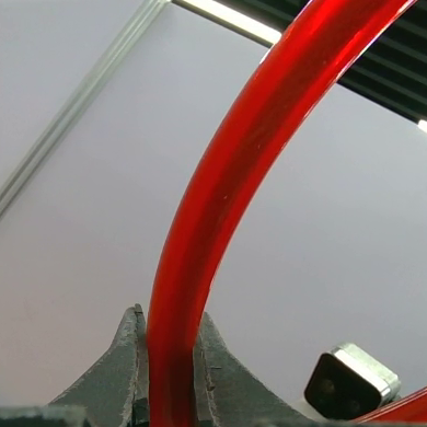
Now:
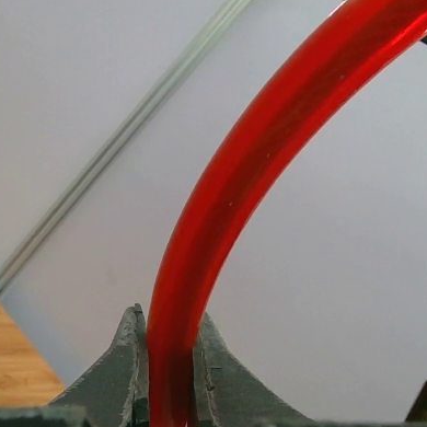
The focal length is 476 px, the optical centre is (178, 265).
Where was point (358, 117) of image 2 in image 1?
hidden
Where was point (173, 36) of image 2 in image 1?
[71, 67]
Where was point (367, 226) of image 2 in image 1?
[271, 236]
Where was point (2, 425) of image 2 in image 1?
on the gripper
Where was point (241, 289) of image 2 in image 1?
hidden
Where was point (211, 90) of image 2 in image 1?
[113, 118]
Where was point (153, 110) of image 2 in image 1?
[57, 140]
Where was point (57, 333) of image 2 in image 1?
out of view
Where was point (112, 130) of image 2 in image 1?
[16, 162]
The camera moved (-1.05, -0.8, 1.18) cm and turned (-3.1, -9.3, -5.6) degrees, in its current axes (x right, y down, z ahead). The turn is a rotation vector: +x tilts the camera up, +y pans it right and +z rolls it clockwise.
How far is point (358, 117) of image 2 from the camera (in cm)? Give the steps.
Same point in image 1: hidden, so can't triangulate
Estimated depth: about 86.1 cm
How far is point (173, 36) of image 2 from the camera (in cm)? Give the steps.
Same point in image 1: (71, 67)
Lens distortion: small
Corrected for the turn = (71, 67) rotated by (3.1, 9.3, 5.6) degrees = (169, 34)
Shift in x = 169 - 173 = -4 px, too small to triangulate
Estimated depth: about 96.3 cm
